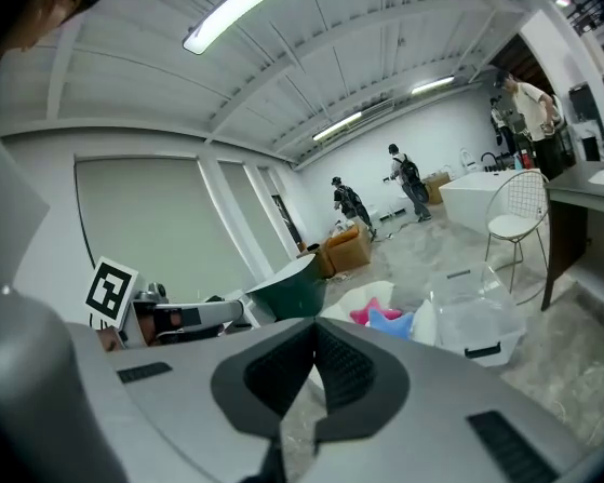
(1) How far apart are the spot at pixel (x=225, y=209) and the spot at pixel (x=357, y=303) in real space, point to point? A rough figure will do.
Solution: Approx. 6 feet.
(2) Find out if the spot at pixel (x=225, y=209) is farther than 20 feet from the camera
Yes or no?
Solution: No.
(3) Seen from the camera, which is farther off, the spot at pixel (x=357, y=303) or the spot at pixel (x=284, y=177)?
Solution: The spot at pixel (x=284, y=177).
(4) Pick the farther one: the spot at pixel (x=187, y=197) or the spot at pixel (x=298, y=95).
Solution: The spot at pixel (x=298, y=95).
